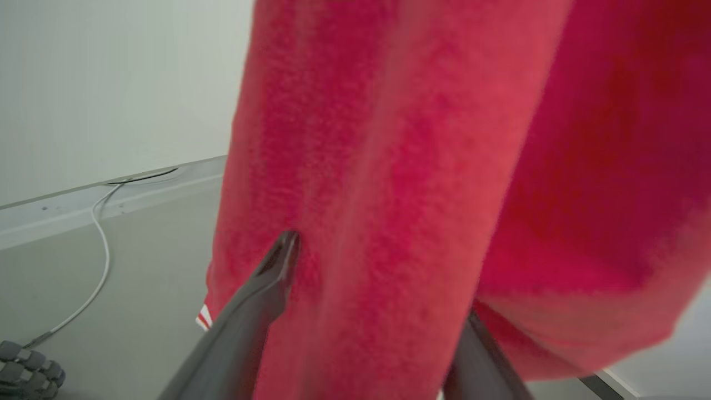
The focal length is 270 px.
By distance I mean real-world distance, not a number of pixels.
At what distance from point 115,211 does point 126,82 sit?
260mm

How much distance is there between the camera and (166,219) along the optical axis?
1.863 ft

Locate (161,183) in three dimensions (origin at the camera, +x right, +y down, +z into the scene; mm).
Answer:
(-462, -92, 642)

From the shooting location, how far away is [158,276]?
1.498 ft

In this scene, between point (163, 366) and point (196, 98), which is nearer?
point (163, 366)

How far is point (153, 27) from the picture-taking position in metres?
0.48

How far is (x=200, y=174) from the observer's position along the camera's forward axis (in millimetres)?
709

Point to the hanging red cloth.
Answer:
(389, 139)

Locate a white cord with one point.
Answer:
[108, 256]

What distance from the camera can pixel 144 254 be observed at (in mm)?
488

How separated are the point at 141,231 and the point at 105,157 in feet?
0.55

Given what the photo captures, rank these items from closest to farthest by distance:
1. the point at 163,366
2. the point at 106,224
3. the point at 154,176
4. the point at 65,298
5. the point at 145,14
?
1. the point at 163,366
2. the point at 65,298
3. the point at 145,14
4. the point at 106,224
5. the point at 154,176

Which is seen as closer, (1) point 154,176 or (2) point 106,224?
(2) point 106,224

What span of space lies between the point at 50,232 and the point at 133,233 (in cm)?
13.7

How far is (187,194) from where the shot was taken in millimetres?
650

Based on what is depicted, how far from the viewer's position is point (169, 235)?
53.6cm

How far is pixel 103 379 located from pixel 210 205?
1.288 feet

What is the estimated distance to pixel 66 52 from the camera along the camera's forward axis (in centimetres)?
40.3

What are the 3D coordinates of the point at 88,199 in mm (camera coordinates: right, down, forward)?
(-550, -46, 539)
